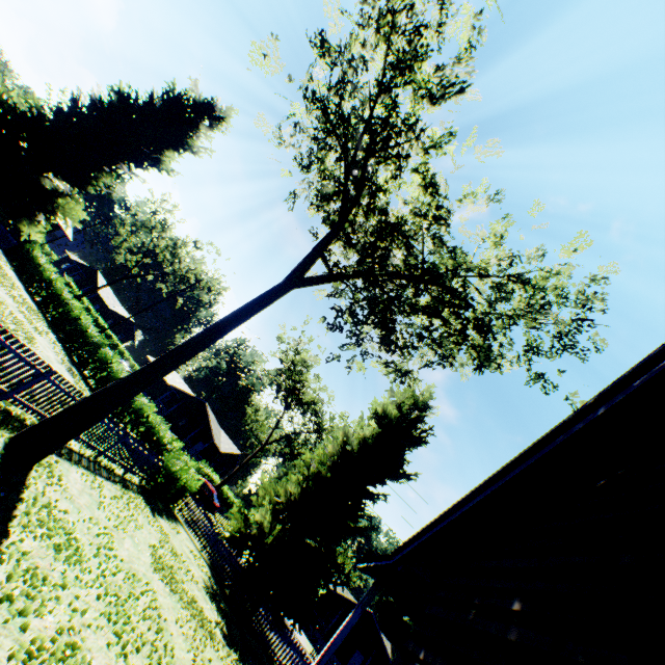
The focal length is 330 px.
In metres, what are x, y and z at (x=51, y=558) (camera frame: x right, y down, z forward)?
(-5.19, 4.18, 6.14)

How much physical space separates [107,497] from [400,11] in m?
19.4

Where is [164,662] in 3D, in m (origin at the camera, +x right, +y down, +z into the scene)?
(-3.64, 7.16, 7.22)

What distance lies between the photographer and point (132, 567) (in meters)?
8.94

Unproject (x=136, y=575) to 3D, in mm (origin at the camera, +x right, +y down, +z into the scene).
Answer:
(-5223, 6470, 8867)

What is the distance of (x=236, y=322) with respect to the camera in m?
10.3

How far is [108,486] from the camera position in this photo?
37.9ft

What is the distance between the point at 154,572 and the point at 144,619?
103 inches

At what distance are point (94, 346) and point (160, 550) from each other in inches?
692

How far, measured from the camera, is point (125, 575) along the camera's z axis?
8234mm

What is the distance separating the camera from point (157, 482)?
1622cm

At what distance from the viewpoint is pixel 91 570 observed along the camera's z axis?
22.8ft

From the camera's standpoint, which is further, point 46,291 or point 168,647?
point 46,291

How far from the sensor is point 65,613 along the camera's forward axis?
5.52m

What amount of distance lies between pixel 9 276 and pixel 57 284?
482cm

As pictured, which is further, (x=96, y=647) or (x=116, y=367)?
(x=116, y=367)

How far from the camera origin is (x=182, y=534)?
1653 cm

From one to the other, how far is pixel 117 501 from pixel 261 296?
855 cm

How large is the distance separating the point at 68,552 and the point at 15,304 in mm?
16805

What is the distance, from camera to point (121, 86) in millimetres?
24781

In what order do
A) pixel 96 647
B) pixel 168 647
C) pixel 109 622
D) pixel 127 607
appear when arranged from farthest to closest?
pixel 168 647 → pixel 127 607 → pixel 109 622 → pixel 96 647

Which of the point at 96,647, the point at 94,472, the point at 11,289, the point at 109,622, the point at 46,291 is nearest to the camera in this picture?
the point at 96,647

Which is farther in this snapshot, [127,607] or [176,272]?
[176,272]
